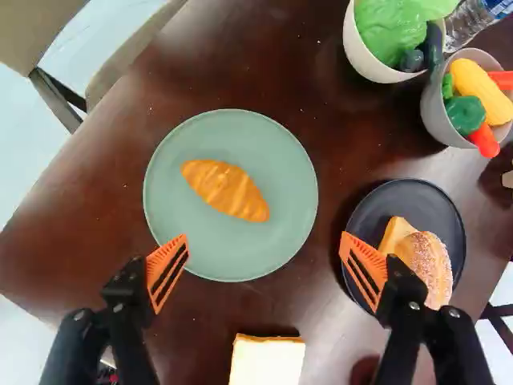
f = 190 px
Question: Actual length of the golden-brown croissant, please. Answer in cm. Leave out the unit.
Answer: 13.3

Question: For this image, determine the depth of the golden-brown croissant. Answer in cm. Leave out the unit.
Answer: 25.7

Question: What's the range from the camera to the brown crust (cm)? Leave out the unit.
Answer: 29.3

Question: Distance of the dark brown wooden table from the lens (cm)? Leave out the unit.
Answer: 27.4

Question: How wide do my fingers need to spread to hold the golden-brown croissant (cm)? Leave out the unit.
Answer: 6.7

